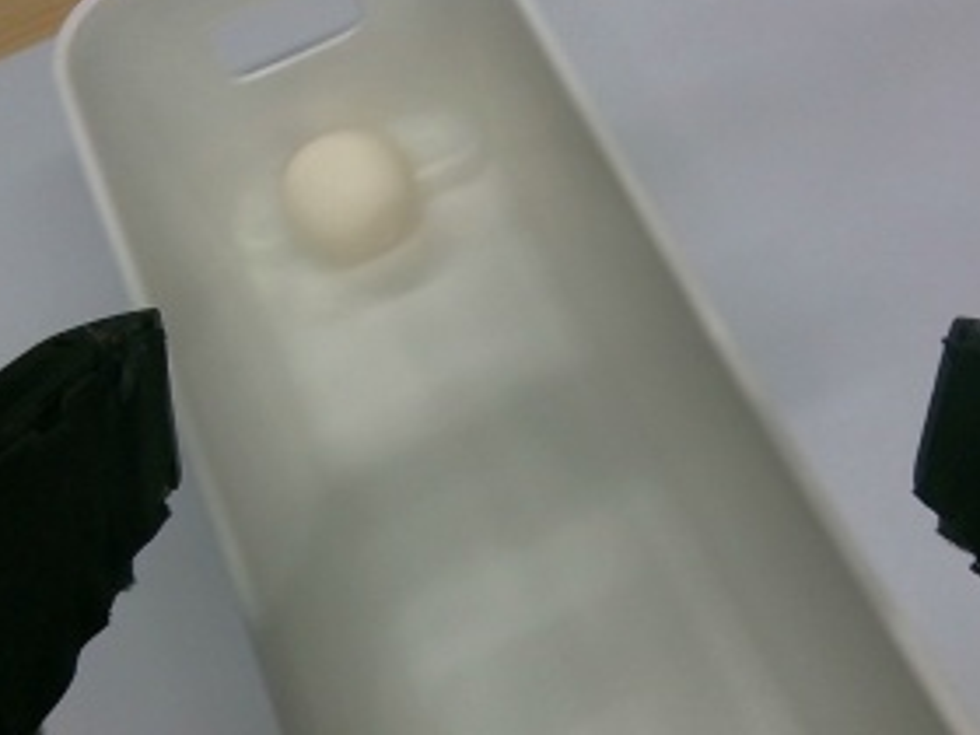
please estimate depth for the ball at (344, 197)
24.3 cm.

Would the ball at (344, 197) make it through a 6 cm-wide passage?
Yes.

